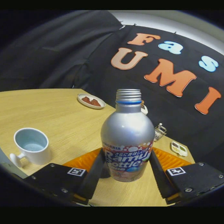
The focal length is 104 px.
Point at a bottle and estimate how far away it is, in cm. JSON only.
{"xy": [127, 134], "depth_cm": 10.0}
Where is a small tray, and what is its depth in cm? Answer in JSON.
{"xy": [179, 149], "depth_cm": 63.3}
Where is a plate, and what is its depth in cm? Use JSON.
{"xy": [91, 100], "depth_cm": 71.9}
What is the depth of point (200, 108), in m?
0.680
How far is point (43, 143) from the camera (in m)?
0.173
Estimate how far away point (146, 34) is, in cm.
74.3
